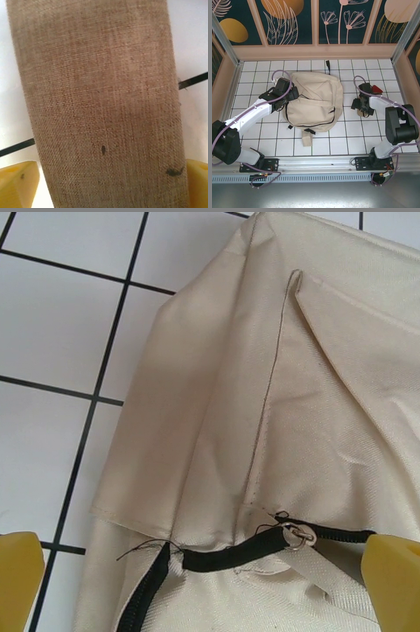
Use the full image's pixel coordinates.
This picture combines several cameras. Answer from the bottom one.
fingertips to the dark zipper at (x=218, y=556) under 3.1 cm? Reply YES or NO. NO.
